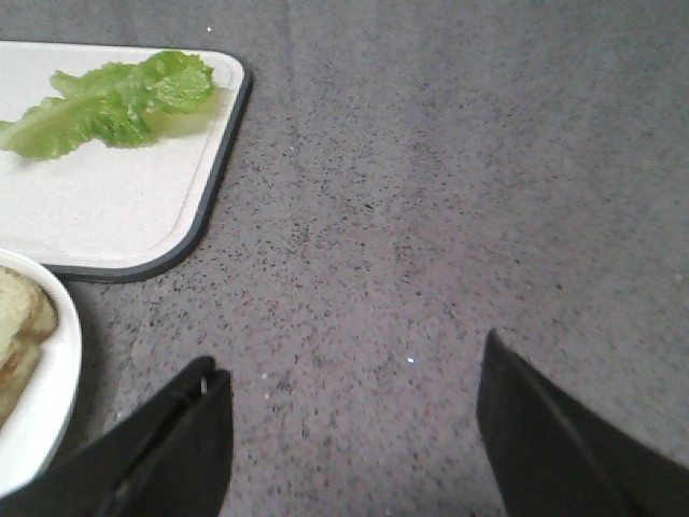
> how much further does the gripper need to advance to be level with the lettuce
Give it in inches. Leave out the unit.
11.9
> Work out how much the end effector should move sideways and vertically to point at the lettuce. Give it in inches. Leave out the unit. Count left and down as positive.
+7.0, -1.2
